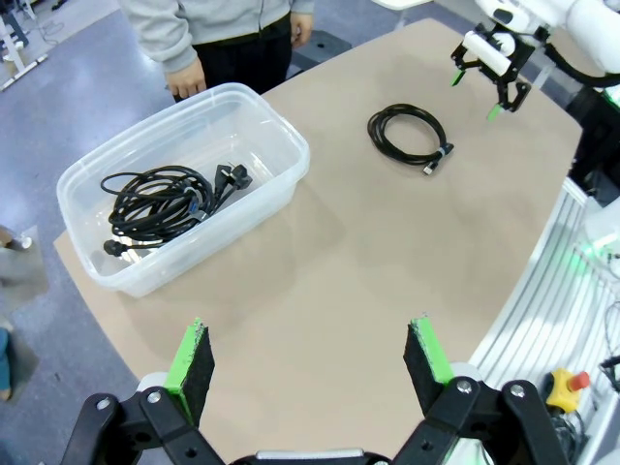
What's the camera's distance to the point at (14, 256)? Approximately 133.2 cm.
What's the camera's distance to the point at (532, 443)? Approximately 6.6 cm.
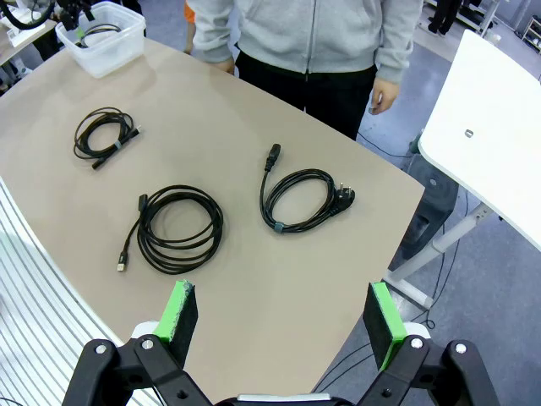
What's the camera's distance to the point at (359, 277)? Approximately 50.7 cm.
What's the camera's distance to the point at (194, 131)? Approximately 63.2 cm.
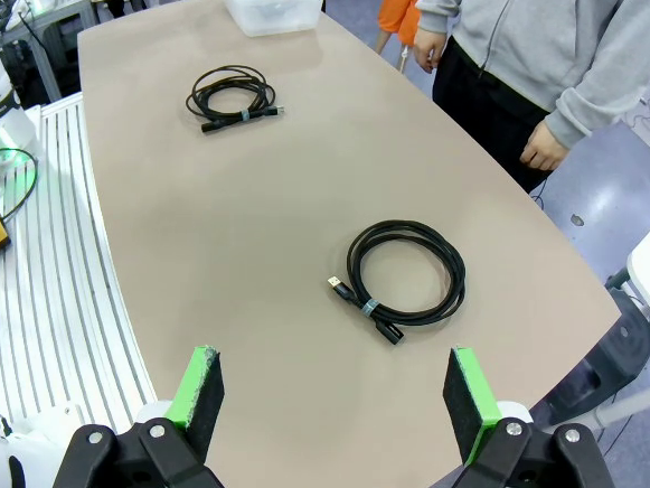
What's the camera's distance to the point at (590, 2)? Approximately 53.0 cm.
What's the camera's distance to the point at (510, 387)? Approximately 41.9 cm.
